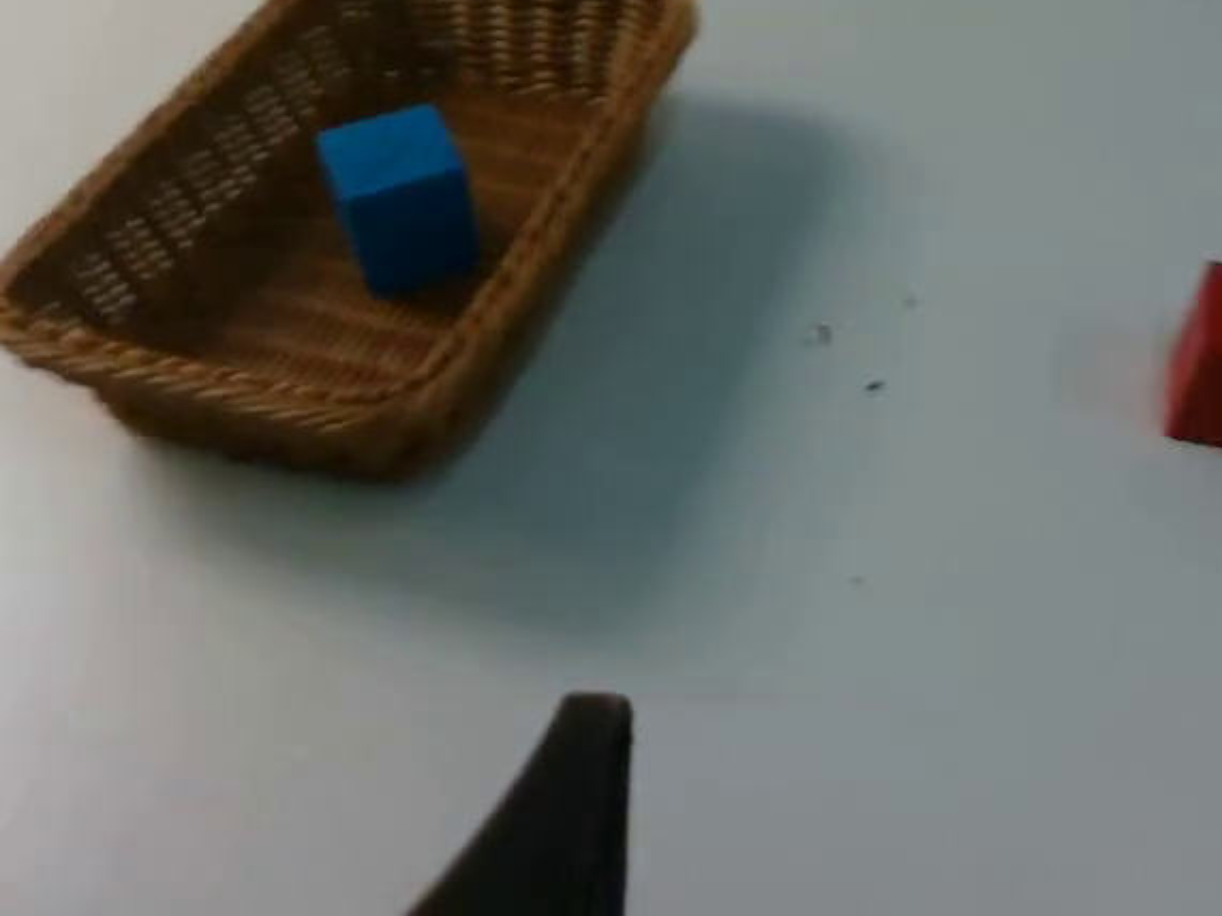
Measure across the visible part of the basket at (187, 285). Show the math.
Real span: about 17.8 cm
Opposite edges: (186, 81), (553, 292)
Span in pixels = sqrt((553 - 186)^2 + (292 - 81)^2) = 423 px
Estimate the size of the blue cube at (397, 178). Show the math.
Real span: about 6.9 cm
Opposite edges: (378, 116), (430, 282)
Span in pixels = sqrt((430 - 378)^2 + (282 - 116)^2) = 174 px
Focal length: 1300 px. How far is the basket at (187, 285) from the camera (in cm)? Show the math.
Depth = focal length * real span / span in pixels = 1300 * 17.8 / 423 = 54.7 cm
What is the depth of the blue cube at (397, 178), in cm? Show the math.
Depth = focal length * real span / span in pixels = 1300 * 6.9 / 174 = 51.6 cm
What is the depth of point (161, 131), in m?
0.532
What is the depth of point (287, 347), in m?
0.524
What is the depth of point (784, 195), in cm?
59.1
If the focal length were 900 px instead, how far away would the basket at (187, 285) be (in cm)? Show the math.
Depth = focal length * real span / span in pixels = 900 * 17.8 / 423 = 37.9 cm
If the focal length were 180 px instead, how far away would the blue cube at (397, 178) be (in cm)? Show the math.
Depth = focal length * real span / span in pixels = 180 * 6.9 / 174 = 7.1 cm
